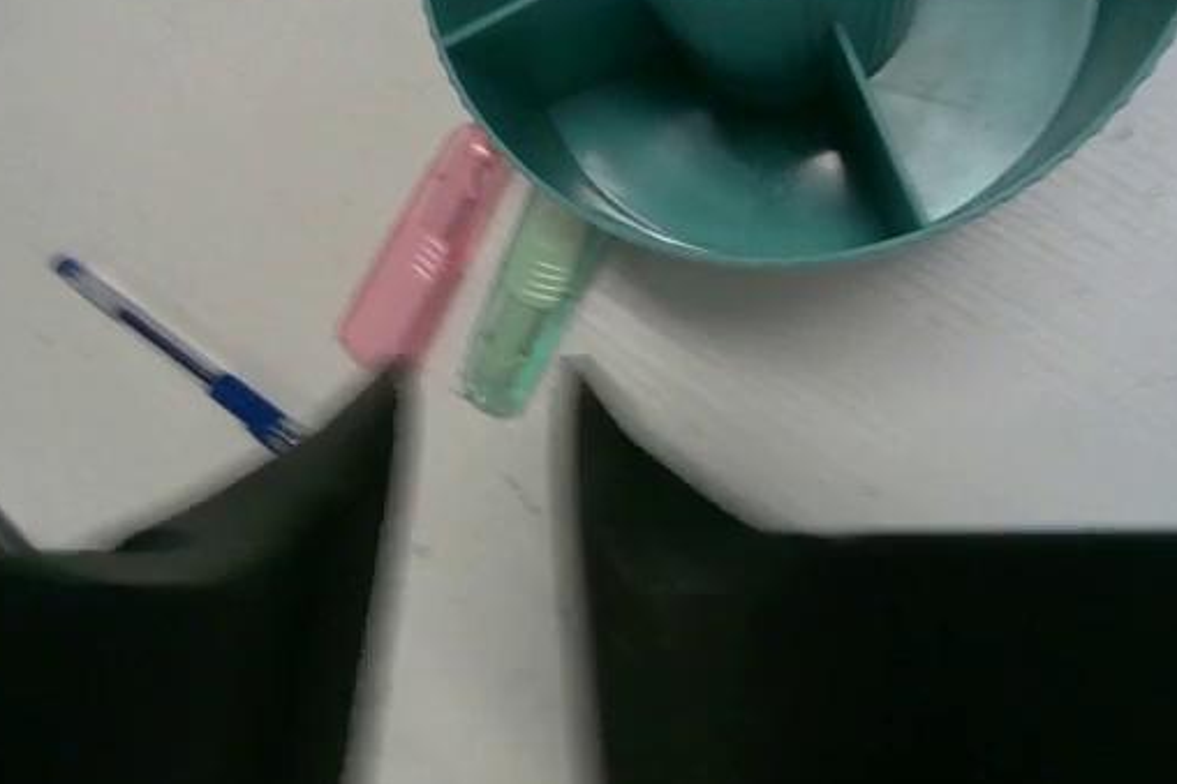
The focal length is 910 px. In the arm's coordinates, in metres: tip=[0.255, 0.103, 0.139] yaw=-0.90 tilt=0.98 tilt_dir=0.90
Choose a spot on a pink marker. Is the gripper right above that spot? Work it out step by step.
Pink marker: pixel (426, 243)
Spot straight below the gripper: (637, 357)
Error right in the picture ≈ -0.066 m
Error up in the picture ≈ 0.034 m
Picture right, in the arm's axes = (cos(yaw), sin(yaw)) = (cos(-0.90), sin(-0.90)) = (0.622, -0.783)
Picture up, in the arm's axes = (-sin(yaw), cos(yaw)) = (0.783, 0.622)
Move = error right × picture right + error up × picture up = -0.066 × (0.622, -0.783) + 0.034 × (0.783, 0.622) = (-0.014, 0.073) m
New position = tip + move = (0.255, 0.103) + (-0.014, 0.073) = (0.241, 0.176) m
Length of the move = √((-0.014)² + 0.073²) = 0.074 m
Lined up (within 0.02 m)? 0.074 ≥ 0.02, so no
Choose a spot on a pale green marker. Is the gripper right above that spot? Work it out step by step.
Pale green marker: pixel (528, 304)
Spot straight below the gripper: (637, 357)
Error right in the picture ≈ -0.032 m
Error up in the picture ≈ 0.016 m
Picture right, in the arm's axes = (cos(yaw), sin(yaw)) = (cos(-0.90), sin(-0.90)) = (0.622, -0.783)
Picture up, in the arm's axes = (-sin(yaw), cos(yaw)) = (0.783, 0.622)
Move = error right × picture right + error up × picture up = -0.032 × (0.622, -0.783) + 0.016 × (0.783, 0.622) = (-0.007, 0.035) m
New position = tip + move = (0.255, 0.103) + (-0.007, 0.035) = (0.248, 0.138) m
Length of the move = √((-0.007)² + 0.035²) = 0.036 m
Lined up (within 0.02 m)? 0.036 ≥ 0.02, so no
